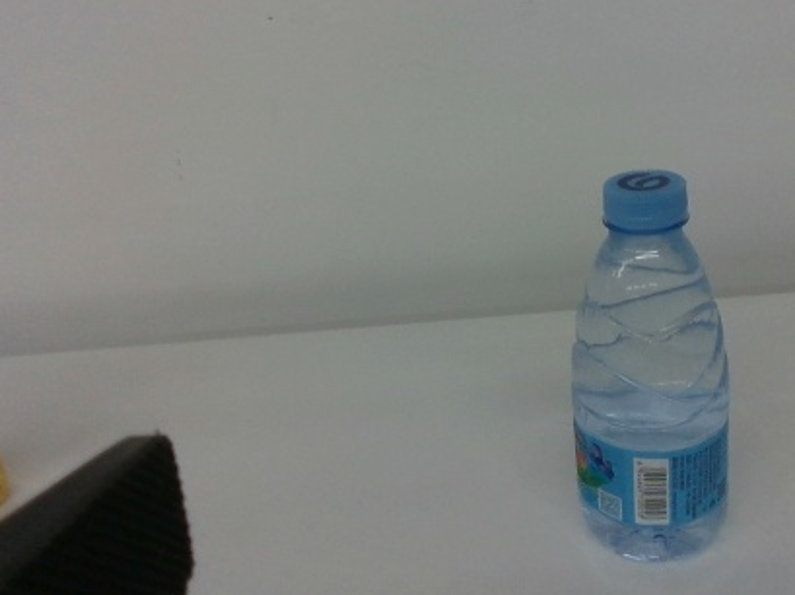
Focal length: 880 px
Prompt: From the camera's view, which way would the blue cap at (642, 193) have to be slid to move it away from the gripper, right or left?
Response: right

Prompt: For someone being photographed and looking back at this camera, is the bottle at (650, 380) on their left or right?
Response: left

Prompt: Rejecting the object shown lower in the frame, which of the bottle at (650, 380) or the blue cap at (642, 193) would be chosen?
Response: the blue cap

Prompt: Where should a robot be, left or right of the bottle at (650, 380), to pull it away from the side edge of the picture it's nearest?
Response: left

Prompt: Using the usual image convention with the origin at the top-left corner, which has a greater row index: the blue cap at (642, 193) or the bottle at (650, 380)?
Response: the bottle

